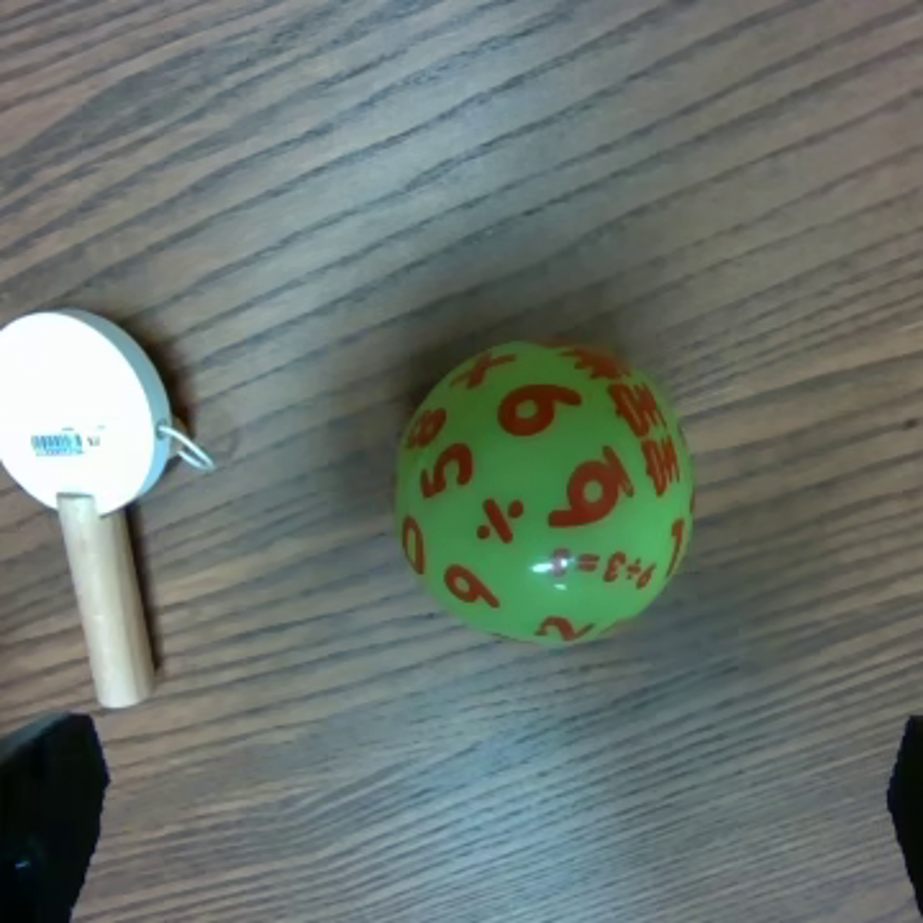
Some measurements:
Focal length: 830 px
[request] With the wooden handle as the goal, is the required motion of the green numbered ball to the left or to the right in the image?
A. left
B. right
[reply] A
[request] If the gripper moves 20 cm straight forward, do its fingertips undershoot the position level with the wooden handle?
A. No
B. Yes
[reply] A
